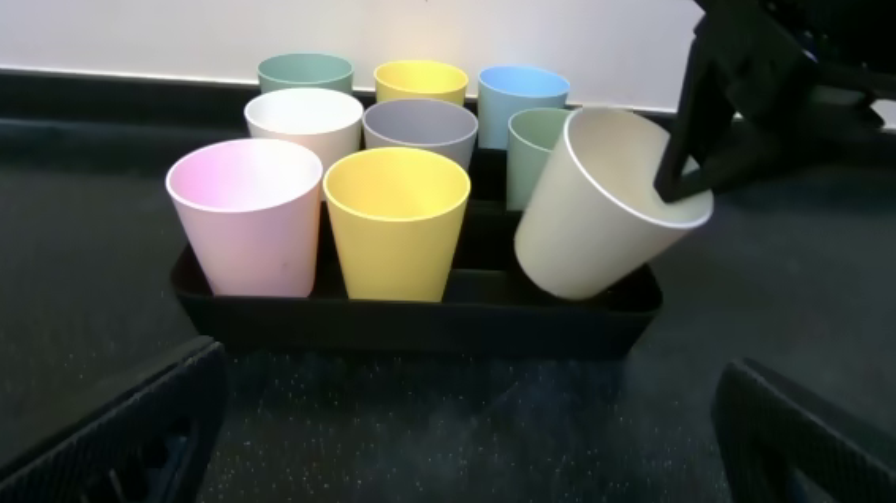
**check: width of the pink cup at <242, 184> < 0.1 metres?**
Yes.

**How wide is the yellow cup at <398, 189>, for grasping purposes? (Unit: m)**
0.063 metres.

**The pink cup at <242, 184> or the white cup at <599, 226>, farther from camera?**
The pink cup.

